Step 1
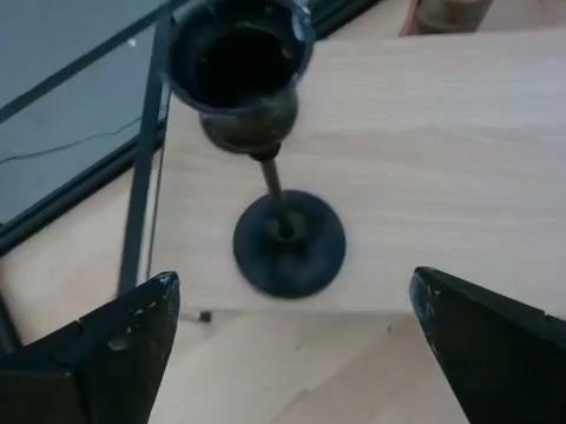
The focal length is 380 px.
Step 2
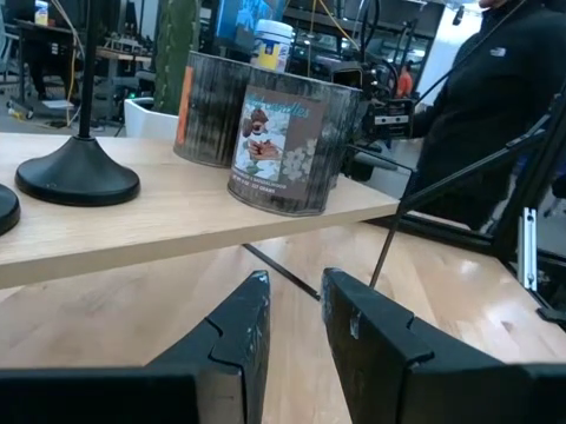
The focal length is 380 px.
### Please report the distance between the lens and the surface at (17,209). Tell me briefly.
Approximately 169mm.

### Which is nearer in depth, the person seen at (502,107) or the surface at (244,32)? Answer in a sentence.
It looks like the person seen at (502,107) is nearer.

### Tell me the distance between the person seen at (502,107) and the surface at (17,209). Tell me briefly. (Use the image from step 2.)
Close to 951mm.

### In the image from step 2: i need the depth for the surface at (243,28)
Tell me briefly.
1166mm or so.

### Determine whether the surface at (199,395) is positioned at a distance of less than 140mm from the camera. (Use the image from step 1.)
no

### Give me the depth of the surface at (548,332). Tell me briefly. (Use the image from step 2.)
Estimated at 524mm.

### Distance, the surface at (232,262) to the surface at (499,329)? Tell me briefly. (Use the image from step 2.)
Approximately 351mm.

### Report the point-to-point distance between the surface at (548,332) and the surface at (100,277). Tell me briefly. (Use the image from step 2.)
Roughly 568mm in a straight line.

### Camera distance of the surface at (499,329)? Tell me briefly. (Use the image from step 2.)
Approximately 501mm.

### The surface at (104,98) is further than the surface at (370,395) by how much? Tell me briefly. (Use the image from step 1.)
By about 1142mm.

